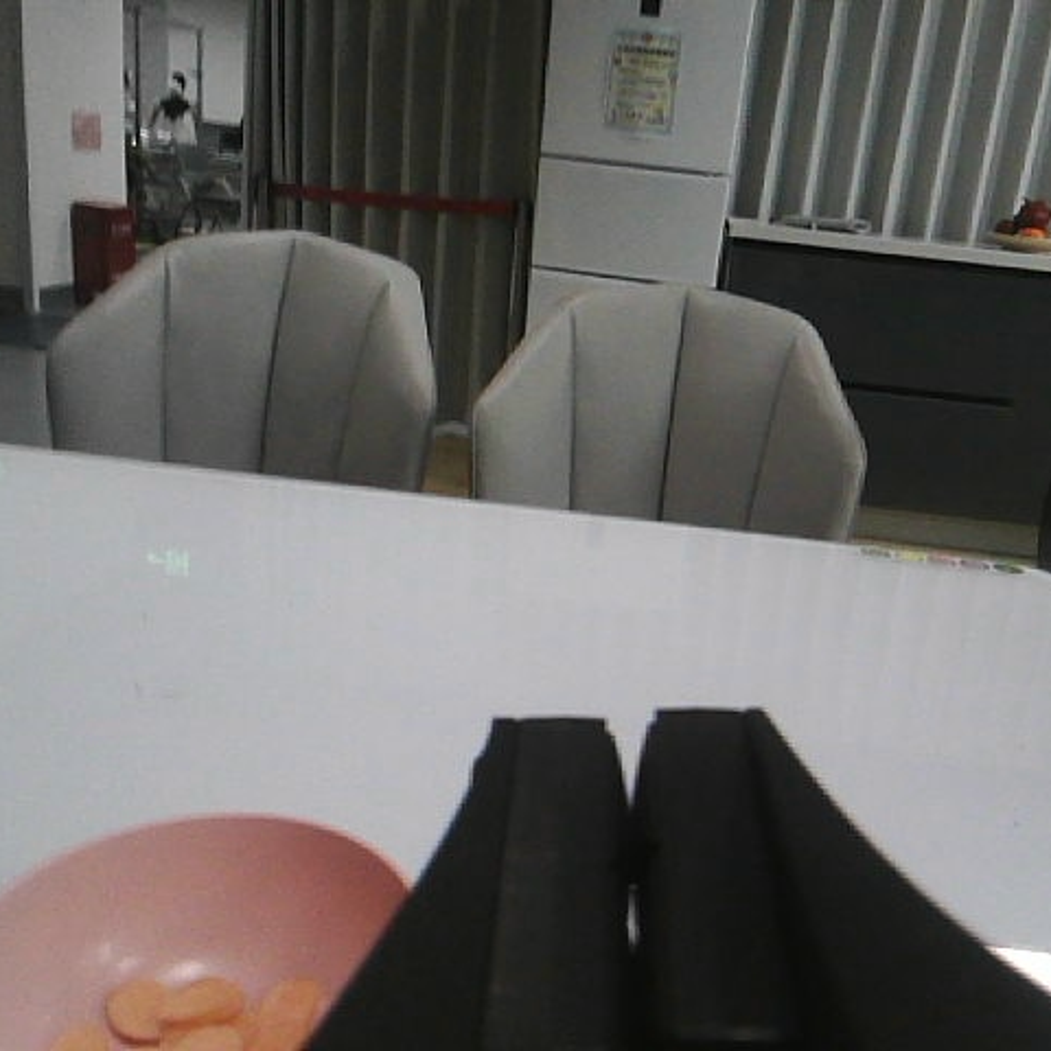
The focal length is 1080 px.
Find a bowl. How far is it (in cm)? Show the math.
Location: (252, 898)
Opposite edges: (143, 825), (173, 983)
Apparent span = sqrt((173 - 143)^2 + (983 - 825)^2) = 161 px
Physical span: about 5.3 cm
Depth = focal length * physical span / apparent span = 1080 * 5.3 / 161 = 35.6 cm
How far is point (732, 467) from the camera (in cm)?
135.7
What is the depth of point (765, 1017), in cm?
7.8
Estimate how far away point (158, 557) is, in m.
0.756
